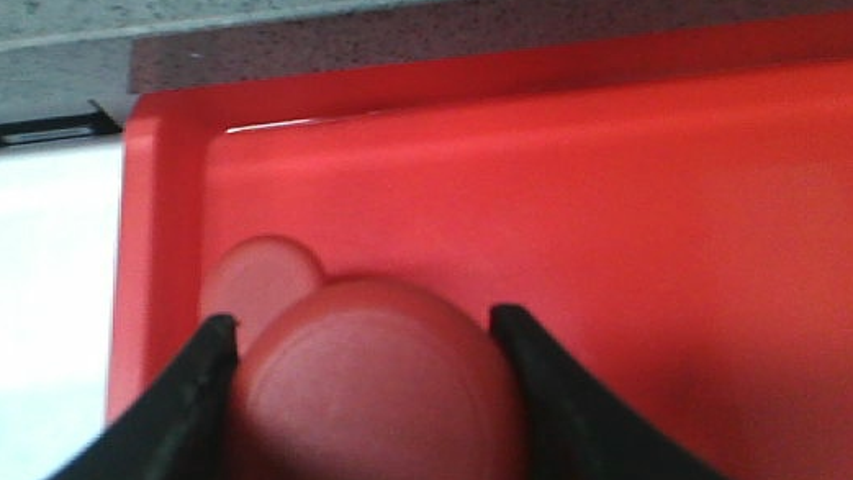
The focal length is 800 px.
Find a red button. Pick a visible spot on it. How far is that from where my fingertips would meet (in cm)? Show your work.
Where the fingertips would meet: at (377, 374), depth ≈ 11.7 cm
Red button: at (379, 426), depth ≈ 8.6 cm
Ahead = object depth - fingertip depth = 8.6 - 11.7 = -3.1 cm
Right of the fingertips ≈ -0.1 cm
Down from the fingertips ≈ -0.3 cm
Distance = √(ahead² + right² + down²) = √((-3.1)² + (-0.1)² + (-0.3)²) = 3.1 cm
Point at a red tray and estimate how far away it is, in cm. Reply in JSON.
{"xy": [657, 205], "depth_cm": 30.7}
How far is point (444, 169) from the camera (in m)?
0.323
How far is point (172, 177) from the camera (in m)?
0.317
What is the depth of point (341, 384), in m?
0.088
